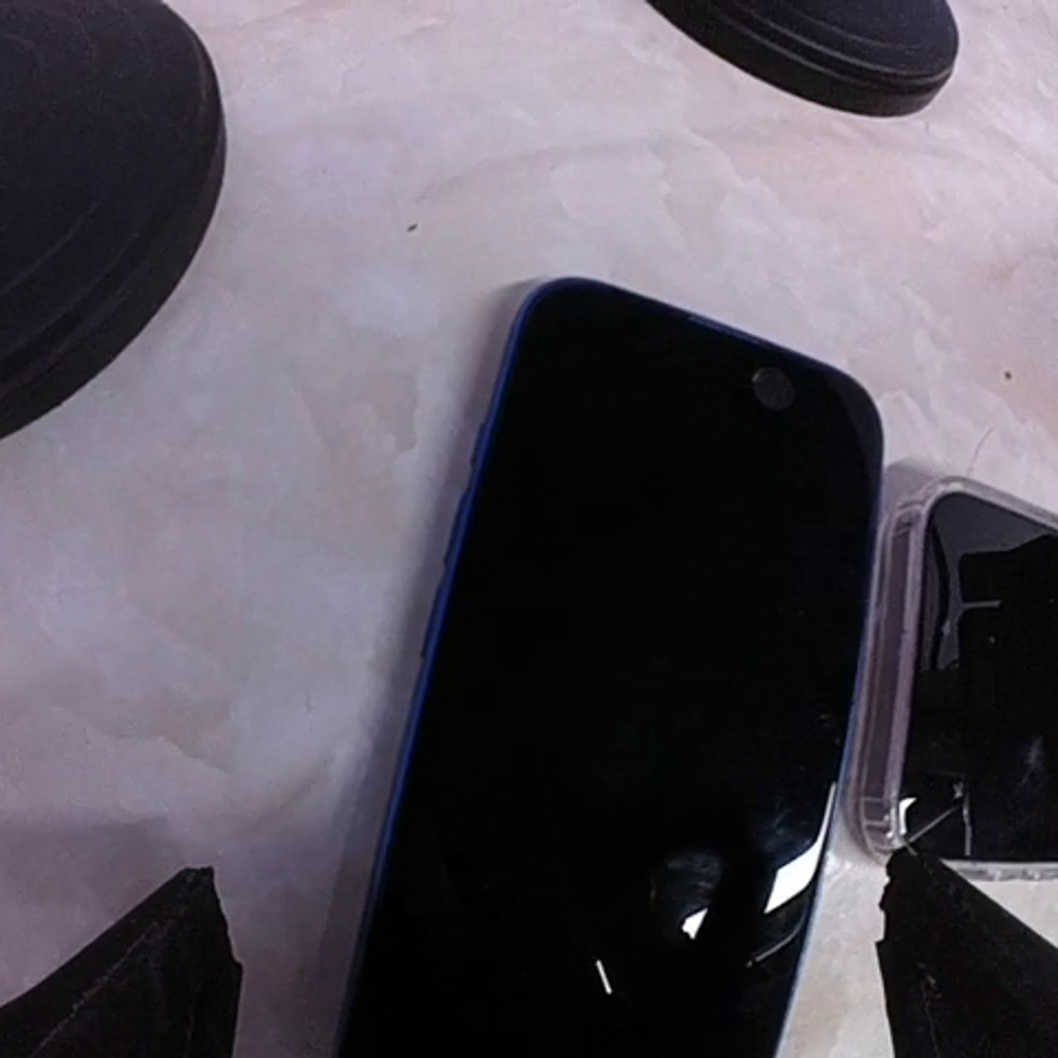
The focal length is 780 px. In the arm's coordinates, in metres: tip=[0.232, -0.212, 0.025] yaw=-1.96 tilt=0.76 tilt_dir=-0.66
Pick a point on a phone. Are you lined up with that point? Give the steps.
Phone: pixel (596, 880)
Going straight down, the gripper lands at: (532, 896)
Error right in the picture ≈ 0.010 m
Error up in the picture ≈ 0.002 m
Picture right, in the arm's axes = (cos(yaw), sin(yaw)) = (cos(-1.96), sin(-1.96)) = (-0.379, -0.925)
Picture up, in the arm's axes = (-sin(yaw), cos(yaw)) = (0.925, -0.379)
Move = error right × picture right + error up × picture up = 0.010 × (-0.379, -0.925) + 0.002 × (0.925, -0.379) = (-0.002, -0.010) m
Goal = tip + move = (0.232, -0.212) + (-0.002, -0.010) = (0.230, -0.222) m
Distance to move = √((-0.002)² + (-0.010)²) = 0.010 m
Lined up (within 0.02 m)? 0.010 < 0.02, so yes
